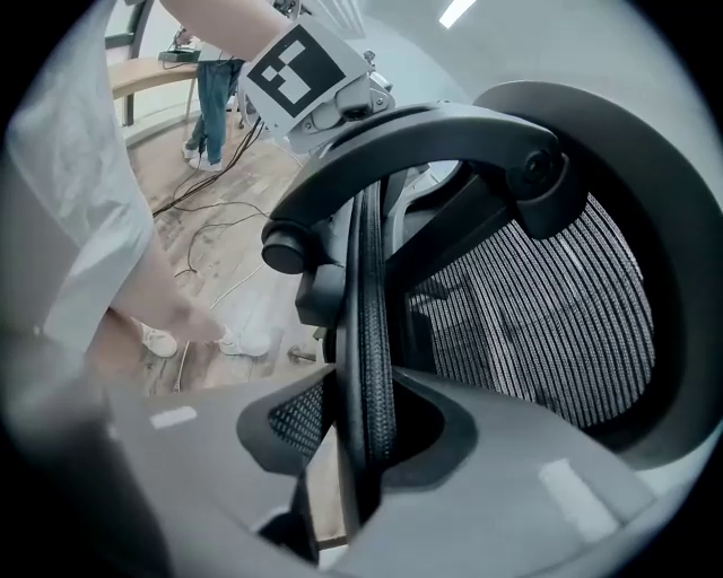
Q1. Tell me which of the spot at pixel x=252, y=235 and the spot at pixel x=235, y=331 sits nearer to the lens.
A1. the spot at pixel x=235, y=331

Q2. Give me the range from the camera to the spot at pixel x=251, y=204.
A2. 1153 millimeters

Q3. does the spot at pixel x=260, y=370 exceed 500 millimeters in distance from the camera
Return a boolean.
A3. true

Q4. Depth estimate for the spot at pixel x=255, y=262, please.
A4. 1015 millimeters

